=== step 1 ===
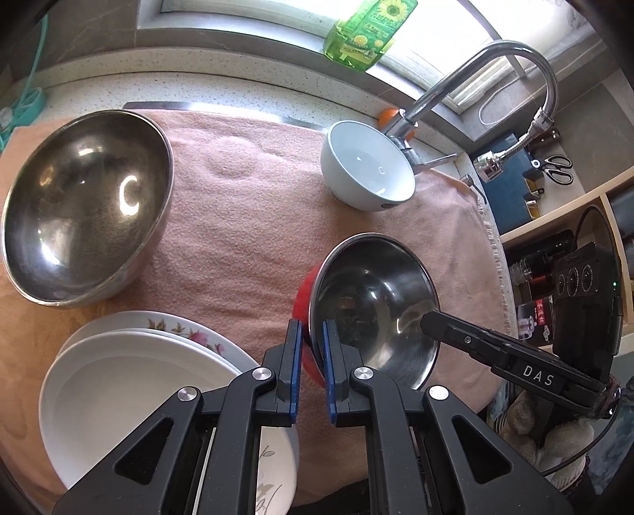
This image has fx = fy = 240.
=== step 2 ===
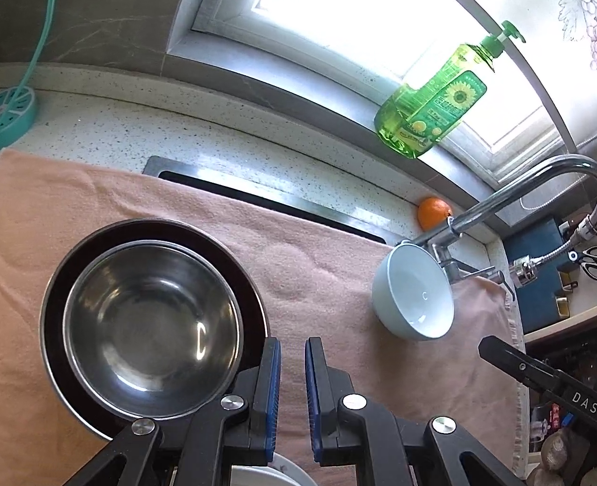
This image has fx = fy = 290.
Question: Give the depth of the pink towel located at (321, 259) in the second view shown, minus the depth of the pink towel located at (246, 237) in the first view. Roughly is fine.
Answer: 118 mm

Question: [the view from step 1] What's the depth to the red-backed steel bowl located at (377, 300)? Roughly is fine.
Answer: Roughly 182 mm

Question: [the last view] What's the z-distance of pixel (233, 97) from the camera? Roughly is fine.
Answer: Roughly 367 mm

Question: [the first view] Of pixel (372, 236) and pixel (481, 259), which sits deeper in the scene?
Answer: Pixel (481, 259)

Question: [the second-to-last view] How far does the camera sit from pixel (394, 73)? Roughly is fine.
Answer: Roughly 407 mm

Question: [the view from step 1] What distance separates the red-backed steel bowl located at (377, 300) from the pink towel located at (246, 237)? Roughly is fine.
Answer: Roughly 120 mm

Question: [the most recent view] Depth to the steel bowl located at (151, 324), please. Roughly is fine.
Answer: Roughly 174 mm

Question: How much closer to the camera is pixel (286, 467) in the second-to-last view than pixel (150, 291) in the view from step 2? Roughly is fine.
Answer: 58 mm

